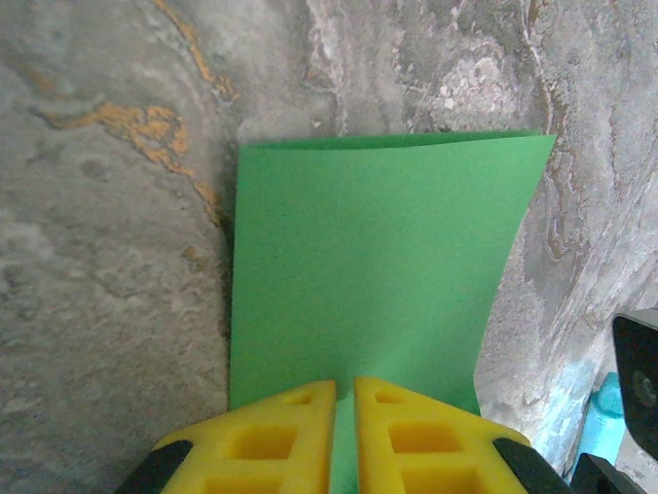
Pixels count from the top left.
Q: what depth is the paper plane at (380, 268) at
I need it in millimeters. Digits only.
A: 86
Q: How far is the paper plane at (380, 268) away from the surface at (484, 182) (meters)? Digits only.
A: 0.038
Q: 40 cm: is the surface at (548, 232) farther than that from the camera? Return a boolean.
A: False
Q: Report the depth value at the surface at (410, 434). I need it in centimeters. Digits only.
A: 7.0
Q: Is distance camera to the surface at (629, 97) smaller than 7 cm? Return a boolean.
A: False
